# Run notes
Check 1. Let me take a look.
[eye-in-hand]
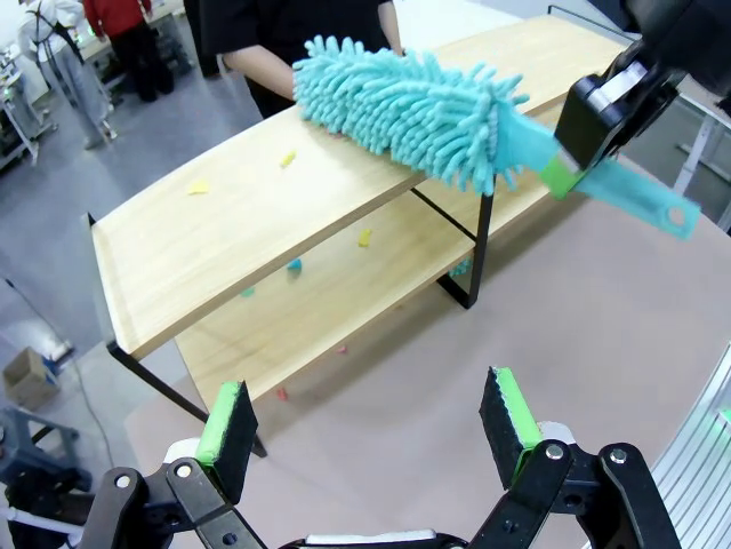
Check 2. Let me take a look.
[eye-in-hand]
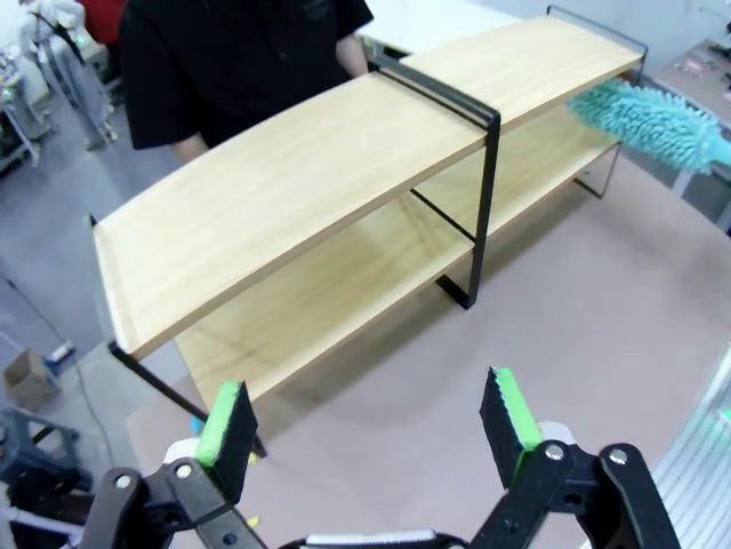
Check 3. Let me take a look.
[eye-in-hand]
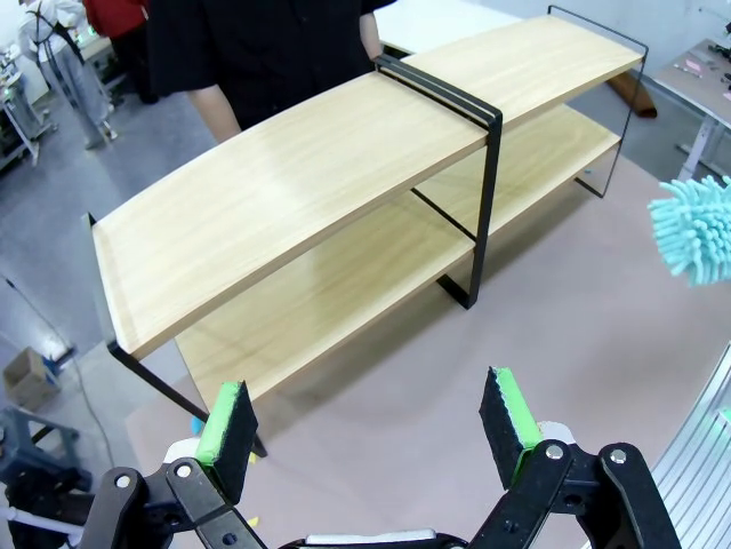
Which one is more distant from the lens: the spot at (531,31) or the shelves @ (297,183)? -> The spot at (531,31).
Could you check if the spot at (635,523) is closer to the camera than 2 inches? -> Nope.
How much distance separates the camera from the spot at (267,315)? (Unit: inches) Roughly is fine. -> 20 inches.
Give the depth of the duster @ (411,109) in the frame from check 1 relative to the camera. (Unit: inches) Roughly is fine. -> 12 inches.
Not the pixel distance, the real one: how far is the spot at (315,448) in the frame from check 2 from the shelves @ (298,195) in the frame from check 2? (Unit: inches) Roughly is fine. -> 15 inches.
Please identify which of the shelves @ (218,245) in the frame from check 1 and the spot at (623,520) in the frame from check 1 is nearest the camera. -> The spot at (623,520) in the frame from check 1.
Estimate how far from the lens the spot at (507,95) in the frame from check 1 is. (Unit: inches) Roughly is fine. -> 10 inches.
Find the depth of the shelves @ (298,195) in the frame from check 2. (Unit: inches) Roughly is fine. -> 15 inches.
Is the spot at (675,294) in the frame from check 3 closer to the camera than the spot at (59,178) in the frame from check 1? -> Yep.
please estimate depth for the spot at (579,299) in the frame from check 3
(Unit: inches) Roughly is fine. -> 25 inches.
